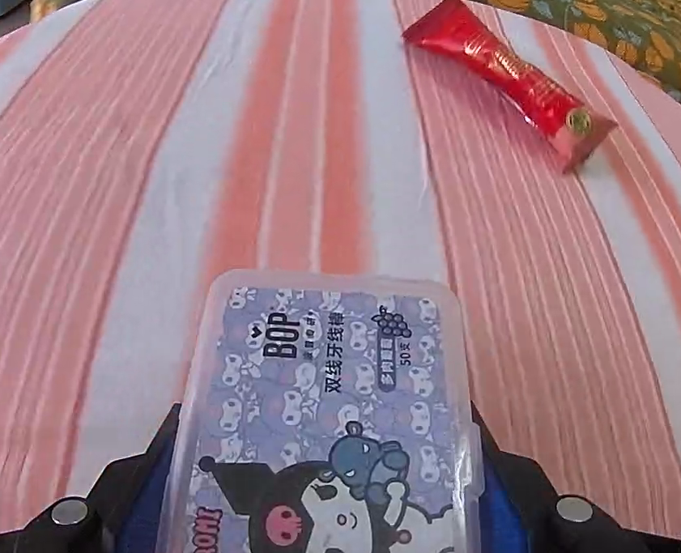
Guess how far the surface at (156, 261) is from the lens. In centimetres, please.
15.1
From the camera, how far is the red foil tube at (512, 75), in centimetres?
22.9
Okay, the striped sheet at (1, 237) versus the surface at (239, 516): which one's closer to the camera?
surface at (239, 516)
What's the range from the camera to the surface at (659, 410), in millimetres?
152
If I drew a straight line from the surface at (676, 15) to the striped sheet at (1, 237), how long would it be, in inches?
35.5
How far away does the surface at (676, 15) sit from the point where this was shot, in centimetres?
58.6
